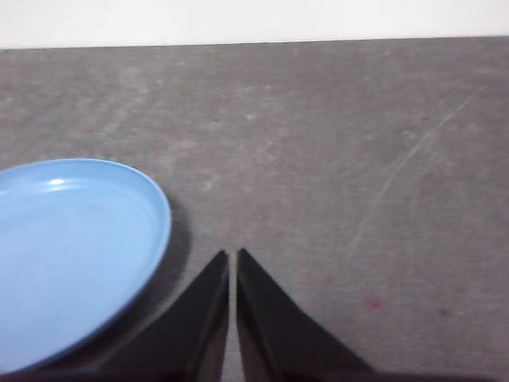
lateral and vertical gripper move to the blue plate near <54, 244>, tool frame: Left by 13.3 cm / down by 9.2 cm.
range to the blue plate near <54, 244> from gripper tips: 22.5 cm.
